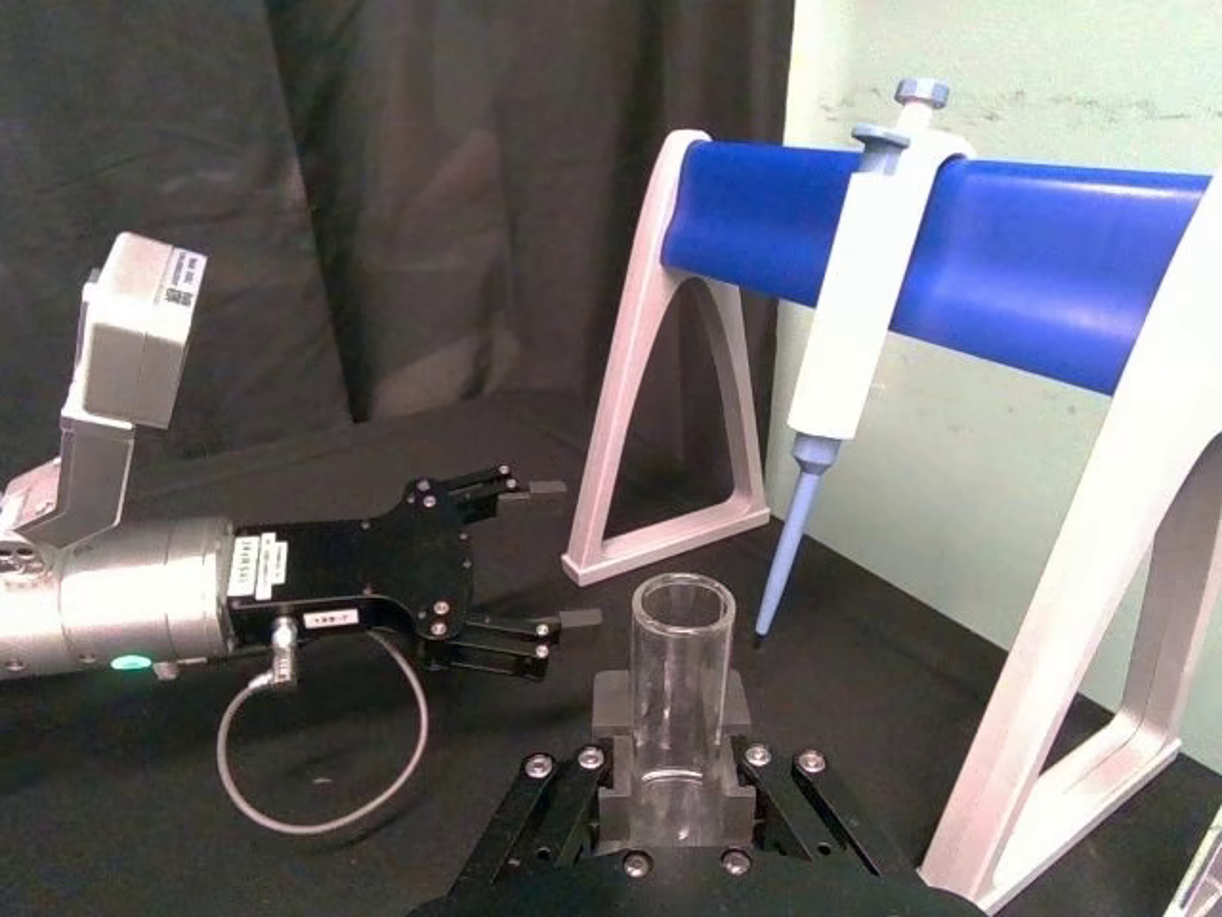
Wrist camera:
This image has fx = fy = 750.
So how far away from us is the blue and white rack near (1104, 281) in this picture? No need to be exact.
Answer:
That's 0.24 metres.
